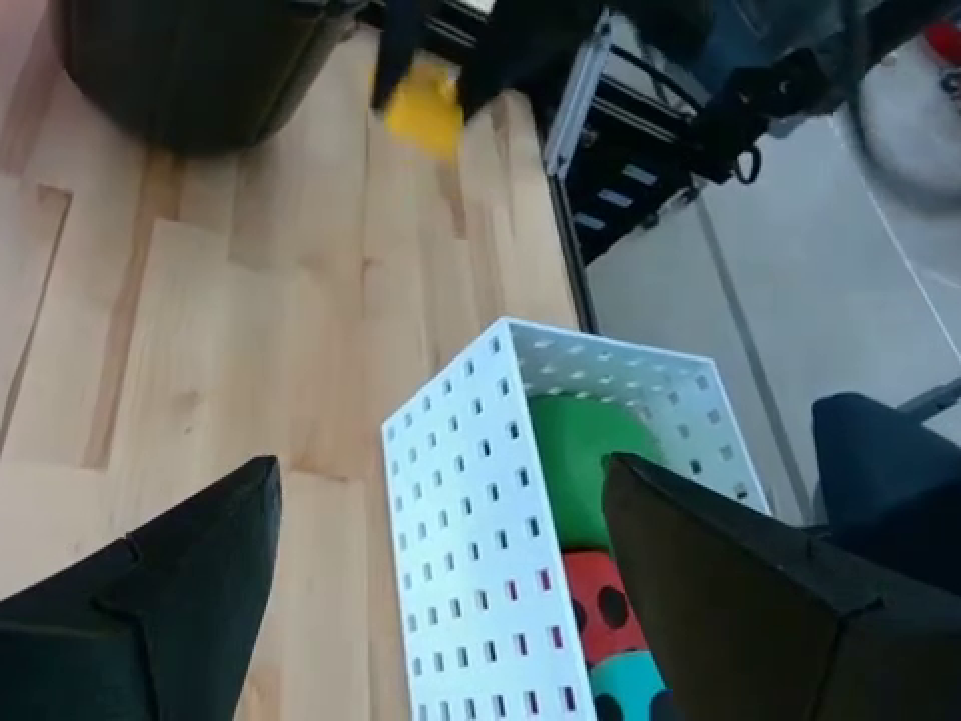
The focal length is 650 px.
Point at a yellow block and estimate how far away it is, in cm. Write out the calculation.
Location: (421, 113)
Endpoints: (396, 91), (464, 125)
Size in the image = √((464 − 396)² + (125 − 91)²) = 76 px
Actual size ≈ 3.5 cm
Depth = focal length × actual size / size in the image = 650 × 3.5 / 76 = 29.9 cm
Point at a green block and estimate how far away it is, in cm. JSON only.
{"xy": [587, 429], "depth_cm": 33.0}
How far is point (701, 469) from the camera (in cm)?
34.2
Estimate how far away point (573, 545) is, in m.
0.31
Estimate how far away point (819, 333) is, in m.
2.67
